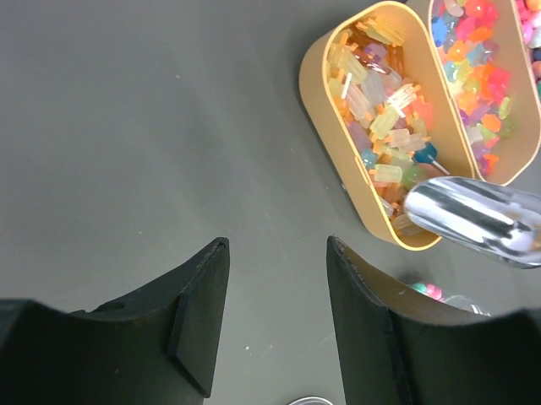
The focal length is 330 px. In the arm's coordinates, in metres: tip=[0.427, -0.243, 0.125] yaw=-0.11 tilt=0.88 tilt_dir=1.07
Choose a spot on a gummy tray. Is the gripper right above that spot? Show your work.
Gummy tray: at (419, 52)
Going straight down, the gripper lands at: (221, 219)
Offset right in the picture ≈ 0.151 m
Offset up in the picture ≈ 0.128 m
Picture right, in the arm's axes = (cos(yaw), sin(yaw)) = (cos(-0.11), sin(-0.11)) = (0.994, -0.110)
Picture up, in the arm's axes = (-sin(yaw), cos(yaw)) = (0.110, 0.994)
Move = offset right × picture right + offset up × picture up = 0.151 × (0.994, -0.110) + 0.128 × (0.110, 0.994) = (0.164, 0.111) m
Target = tip + move = (0.427, -0.243) + (0.164, 0.111) = (0.591, -0.132) m
Length of the move = √(0.164² + 0.111²) = 0.198 m
Lined up (within 0.02 m)? 0.198 ≥ 0.02, so no
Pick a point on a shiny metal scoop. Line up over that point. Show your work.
Shiny metal scoop: at (491, 218)
Going straight down, the gripper lands at: (221, 219)
Offset right in the picture ≈ 0.187 m
Offset up in the picture ≈ -0.001 m
Picture right, in the arm's axes = (cos(yaw), sin(yaw)) = (cos(-0.11), sin(-0.11)) = (0.994, -0.110)
Picture up, in the arm's axes = (-sin(yaw), cos(yaw)) = (0.110, 0.994)
Move = offset right × picture right + offset up × picture up = 0.187 × (0.994, -0.110) + (-0.001) × (0.110, 0.994) = (0.186, -0.022) m
Target = tip + move = (0.427, -0.243) + (0.186, -0.022) = (0.613, -0.265) m
Length of the move = √(0.186² + (-0.022)²) = 0.187 m
Lined up before the move (within 0.02 m)? 0.187 ≥ 0.02, so no
